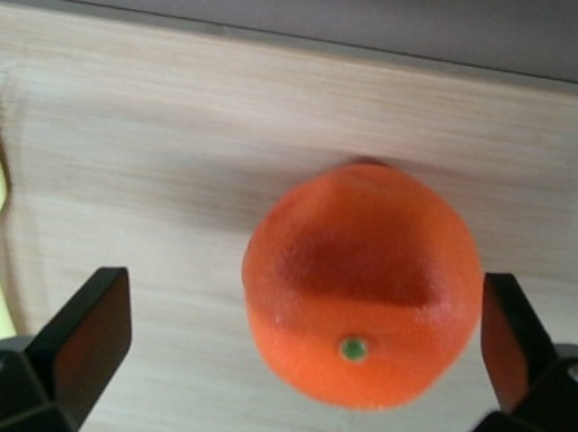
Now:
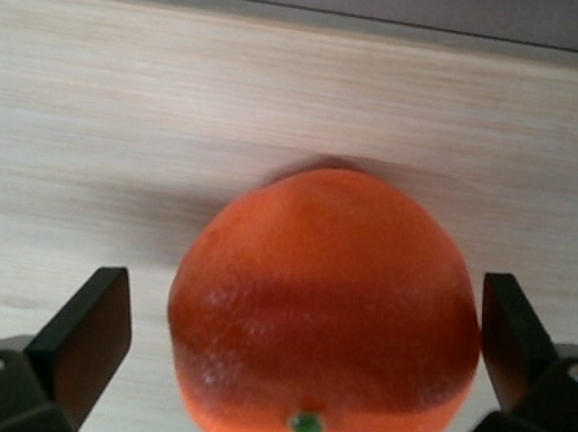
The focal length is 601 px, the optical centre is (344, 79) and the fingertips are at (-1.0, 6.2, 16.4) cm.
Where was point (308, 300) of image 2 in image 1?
[351, 261]
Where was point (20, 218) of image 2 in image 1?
[108, 208]
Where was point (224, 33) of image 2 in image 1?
[279, 61]
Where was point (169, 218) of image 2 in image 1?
[228, 209]
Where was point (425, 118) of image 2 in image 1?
[433, 129]
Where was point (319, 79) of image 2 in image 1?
[351, 98]
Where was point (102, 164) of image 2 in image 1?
[179, 164]
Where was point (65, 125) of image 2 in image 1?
[151, 133]
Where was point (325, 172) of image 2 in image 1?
[359, 166]
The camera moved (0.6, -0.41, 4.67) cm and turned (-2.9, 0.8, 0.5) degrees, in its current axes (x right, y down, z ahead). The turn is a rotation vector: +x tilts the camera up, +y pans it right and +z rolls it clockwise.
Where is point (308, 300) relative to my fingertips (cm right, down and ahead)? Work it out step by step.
In image 1: (351, 261)
Lens distortion: small
Without the rotation = (351, 261) rotated by (2.9, -0.8, -0.5) degrees = (344, 228)
Disparity in y = 228 - 300 = -72 px
Pixels from centre = 228 - 79 = 149 px
Depth = (focal length × move down - pixels from centre × move ahead) / disparity = (601 × (-0.41) - 149 × 4.67) / (-72) = (-246.41 - 695.83) / (-72) = -942.24 / (-72) = 13.1 cm
Right of the camera = (x - centre x) × depth / focal length = (308 - 344) × 13.1 / 601 = -0.8 cm
Down from the camera = (y - centre y) × depth / focal length = (300 - 79) × 13.1 / 601 = 4.8 cm
From the fingertips = (right, down, depth) - fingertips = (-0.8, 4.8, 13.1) - (-1.0, 6.2, 16.4) = (0.2, -1.4, -3.3) cm
Between the fingers? maybe
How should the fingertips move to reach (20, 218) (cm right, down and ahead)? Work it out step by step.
In image 1: (108, 208)
Lens distortion: small
Without the rotation = (108, 208) rotated by (2.9, -0.8, -0.5) degrees = (102, 179)
Disparity in x = 102 - 20 = 82 px
Pixels from centre = 102 - 344 = -242 px
Depth = (focal length × move right - pixels from centre × move ahead) / disparity = (601 × 0.6 - (-242) × 4.67) / 82 = (360.6 - (-1130.14)) / 82 = 1490.74 / 82 = 18.2 cm
Right of the camera = (x - centre x) × depth / focal length = (20 - 344) × 18.2 / 601 = -9.8 cm
Down from the camera = (y - centre y) × depth / focal length = (218 - 79) × 18.2 / 601 = 4.2 cm
From the fingertips = (right, down, depth) - fingertips = (-9.8, 4.2, 18.2) - (-1.0, 6.2, 16.4) = (-8.8, -2.0, 1.8) cm
Between the fingers? no
